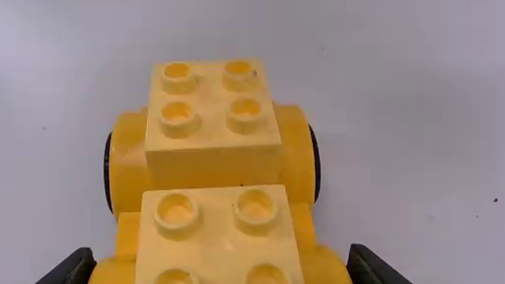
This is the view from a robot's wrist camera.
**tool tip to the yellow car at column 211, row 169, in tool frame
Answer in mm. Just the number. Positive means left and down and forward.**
(3, -21, 12)

